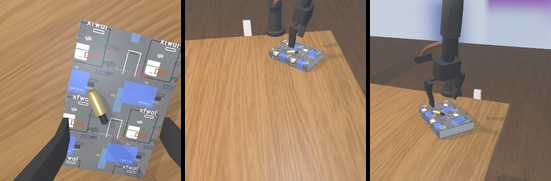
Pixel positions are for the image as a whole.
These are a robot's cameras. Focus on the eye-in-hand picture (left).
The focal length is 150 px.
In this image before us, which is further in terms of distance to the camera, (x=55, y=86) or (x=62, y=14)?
(x=55, y=86)

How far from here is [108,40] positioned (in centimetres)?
15.8

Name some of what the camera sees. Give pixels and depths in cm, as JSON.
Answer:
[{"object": "plug", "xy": [97, 106], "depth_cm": 16.1}, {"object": "book", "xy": [126, 95], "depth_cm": 17.2}]

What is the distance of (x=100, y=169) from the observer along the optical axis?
197 mm

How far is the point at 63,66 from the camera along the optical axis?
0.634 ft

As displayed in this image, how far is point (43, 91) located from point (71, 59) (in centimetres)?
5.7

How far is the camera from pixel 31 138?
0.218 meters

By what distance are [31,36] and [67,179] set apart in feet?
0.700

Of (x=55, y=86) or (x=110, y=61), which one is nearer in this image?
(x=110, y=61)

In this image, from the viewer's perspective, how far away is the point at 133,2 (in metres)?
0.174

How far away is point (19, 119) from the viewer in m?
0.211

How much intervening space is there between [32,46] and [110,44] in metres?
0.097

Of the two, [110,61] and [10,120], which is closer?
[110,61]

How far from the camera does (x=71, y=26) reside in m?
0.182

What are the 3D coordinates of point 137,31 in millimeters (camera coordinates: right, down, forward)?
(58, -74, 181)

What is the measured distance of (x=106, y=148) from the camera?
0.620ft

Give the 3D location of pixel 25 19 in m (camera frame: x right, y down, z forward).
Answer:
(-0.077, -0.084, 0.181)

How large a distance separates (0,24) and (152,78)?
0.620 ft
